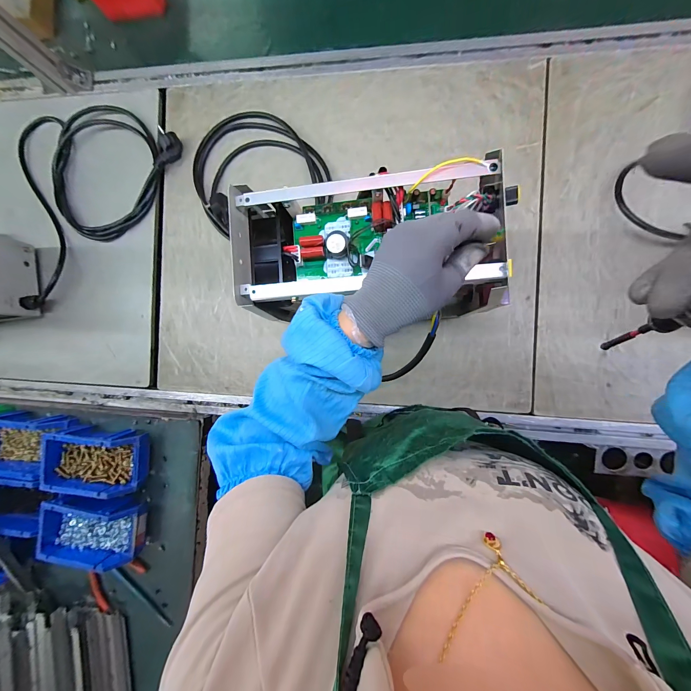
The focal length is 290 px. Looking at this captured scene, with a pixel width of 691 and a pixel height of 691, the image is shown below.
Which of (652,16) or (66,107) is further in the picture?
(66,107)

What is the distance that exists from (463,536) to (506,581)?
0.031 m

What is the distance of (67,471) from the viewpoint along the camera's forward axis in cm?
53.3

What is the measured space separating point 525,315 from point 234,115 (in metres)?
0.653

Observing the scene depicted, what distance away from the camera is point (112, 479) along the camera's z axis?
526 millimetres

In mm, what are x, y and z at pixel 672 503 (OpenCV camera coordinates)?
(273, 132, 243)

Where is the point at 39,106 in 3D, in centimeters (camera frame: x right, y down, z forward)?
(-64.3, -50.1, 61.1)

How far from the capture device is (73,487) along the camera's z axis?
20.78 inches

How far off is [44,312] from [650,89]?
1.176 metres

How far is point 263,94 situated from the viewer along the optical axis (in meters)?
0.548

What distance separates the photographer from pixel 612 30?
485mm

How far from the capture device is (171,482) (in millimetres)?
560

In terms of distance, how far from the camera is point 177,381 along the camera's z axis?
0.579 metres

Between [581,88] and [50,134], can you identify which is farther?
[50,134]

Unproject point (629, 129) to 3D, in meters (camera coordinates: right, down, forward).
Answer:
(0.468, -0.356, 0.479)

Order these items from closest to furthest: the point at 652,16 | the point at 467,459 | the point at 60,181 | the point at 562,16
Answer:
the point at 467,459 < the point at 652,16 < the point at 562,16 < the point at 60,181

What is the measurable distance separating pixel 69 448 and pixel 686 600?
0.798 meters

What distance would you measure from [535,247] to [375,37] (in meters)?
0.525

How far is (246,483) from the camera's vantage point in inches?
9.68

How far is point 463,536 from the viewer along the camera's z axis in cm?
19.3

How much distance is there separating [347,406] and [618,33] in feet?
2.501

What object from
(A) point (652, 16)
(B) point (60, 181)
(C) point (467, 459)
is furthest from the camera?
(B) point (60, 181)

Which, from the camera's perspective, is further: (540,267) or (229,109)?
(229,109)
